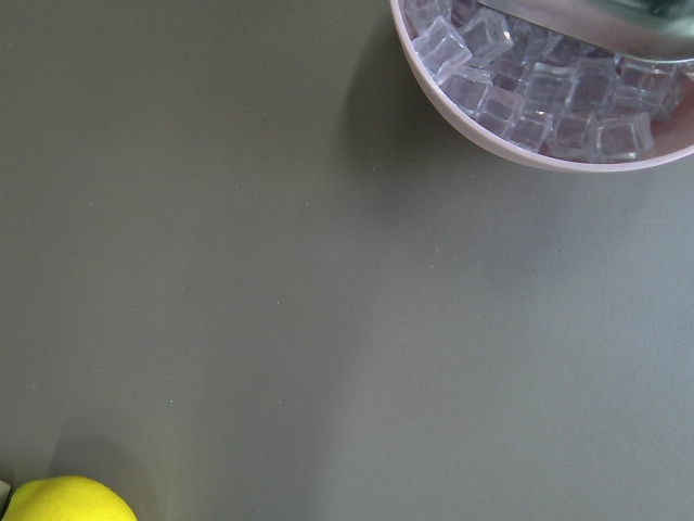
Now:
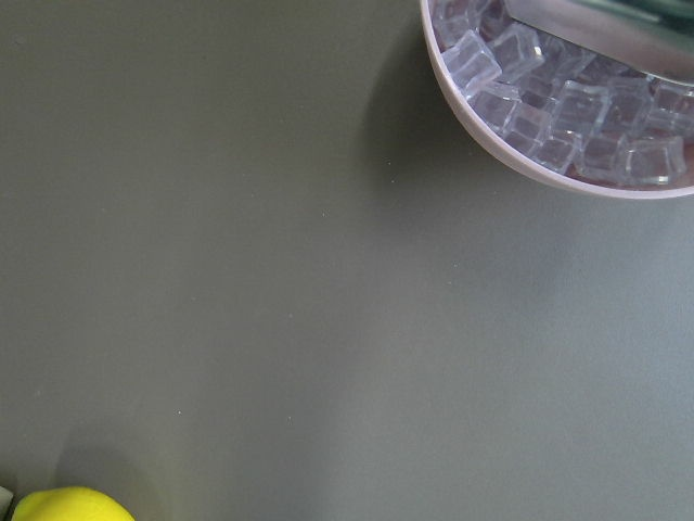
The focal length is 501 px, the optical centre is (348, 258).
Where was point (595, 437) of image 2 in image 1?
[579, 413]
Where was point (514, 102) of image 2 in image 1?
[486, 85]
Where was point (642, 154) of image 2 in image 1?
[610, 131]
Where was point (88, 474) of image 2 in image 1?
[83, 464]
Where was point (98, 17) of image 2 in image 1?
[82, 18]
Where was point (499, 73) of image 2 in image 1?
[469, 57]
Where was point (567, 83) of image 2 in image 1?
[536, 65]
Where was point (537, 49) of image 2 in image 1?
[506, 33]
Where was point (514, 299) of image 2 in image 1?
[495, 279]
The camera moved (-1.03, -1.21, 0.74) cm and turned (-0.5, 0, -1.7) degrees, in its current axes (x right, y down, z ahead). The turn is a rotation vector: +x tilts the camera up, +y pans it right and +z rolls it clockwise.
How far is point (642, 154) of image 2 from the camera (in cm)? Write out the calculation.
Match in image 1: (610, 131)
Lens distortion: small
With the camera's turn undone = (610, 131) rotated by (0.5, 0, 1.7) degrees = (614, 134)
Parallax in x = 614 − 642 = -28 px
Pixels from centre = 614 − 348 = 266 px
Depth = (focal length × move right − pixels from centre × move ahead) / parallax = (501 × (-1.03) − 266 × 0.74) / (-28) = (-516.03 − 196.84) / (-28) = -712.87 / (-28) = 25.5 cm
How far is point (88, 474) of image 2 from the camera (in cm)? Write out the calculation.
Match in image 1: (83, 464)
Lens distortion: small
With the camera's turn undone = (83, 464) rotated by (0.5, 0, 1.7) degrees = (78, 451)
Parallax in y = 451 − 474 = -23 px
Pixels from centre = 451 − 258 = 193 px
Depth = (focal length × move down − pixels from centre × move ahead) / parallax = (501 × (-1.21) − 193 × 0.74) / (-23) = (-606.21 − 142.82) / (-23) = -749.03 / (-23) = 32.6 cm
